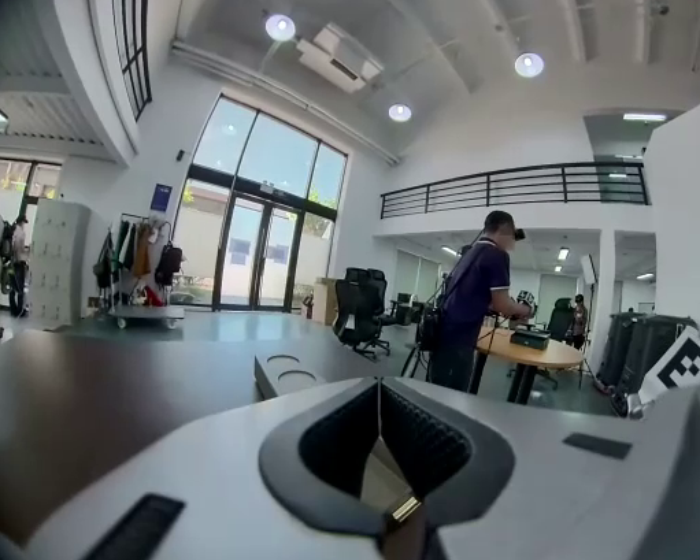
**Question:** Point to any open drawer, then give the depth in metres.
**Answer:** The camera can't see the open drawer from here.

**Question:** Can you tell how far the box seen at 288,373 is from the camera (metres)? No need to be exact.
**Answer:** The depth is 0.5 m.

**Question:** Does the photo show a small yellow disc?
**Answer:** No

